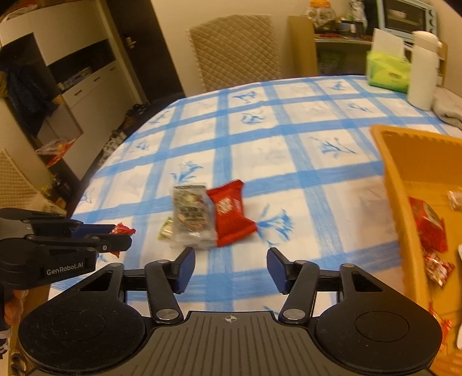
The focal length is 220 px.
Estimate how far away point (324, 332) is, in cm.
4.7
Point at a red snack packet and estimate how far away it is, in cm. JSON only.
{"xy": [233, 226], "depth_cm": 21.9}
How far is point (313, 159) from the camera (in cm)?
27.8
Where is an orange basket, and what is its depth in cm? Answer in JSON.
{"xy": [408, 149], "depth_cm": 18.9}
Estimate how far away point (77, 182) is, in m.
1.715
